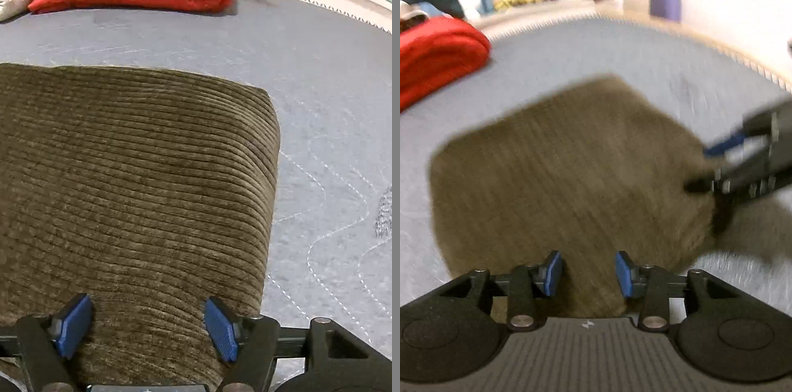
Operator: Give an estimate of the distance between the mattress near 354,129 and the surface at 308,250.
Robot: Roughly 252 mm in a straight line.
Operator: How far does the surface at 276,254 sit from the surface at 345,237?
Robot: It's about 84 mm.
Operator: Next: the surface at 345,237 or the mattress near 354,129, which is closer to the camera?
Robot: The surface at 345,237 is the nearer one.
